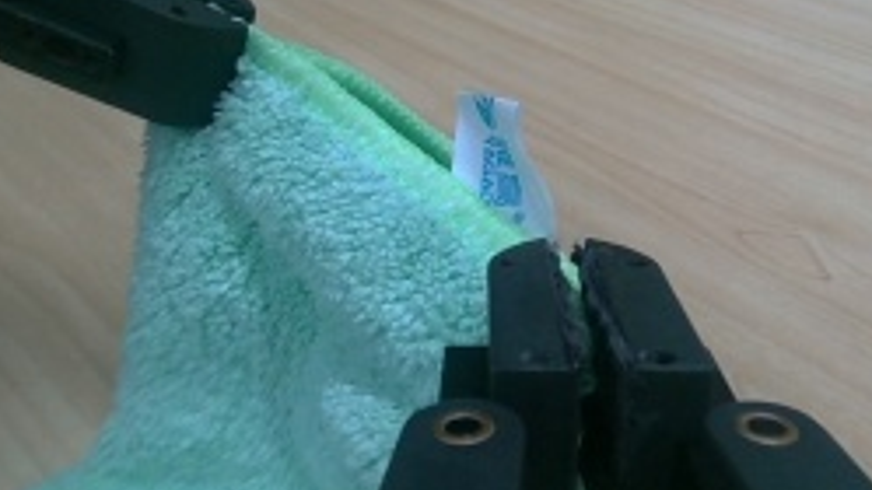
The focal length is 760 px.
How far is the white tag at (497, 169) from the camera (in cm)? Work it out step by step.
True span ≈ 1.0 cm
Opposite edges: (463, 181), (530, 159)
Apparent span = √((530 - 463)² + (181 - 159)²) = 71 px
Distance = focal length · true span / apparent span = 760 · 1.0 / 71 = 10.7 cm
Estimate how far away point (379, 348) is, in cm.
9.9
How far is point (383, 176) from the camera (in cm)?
11.6
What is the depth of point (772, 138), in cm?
27.8
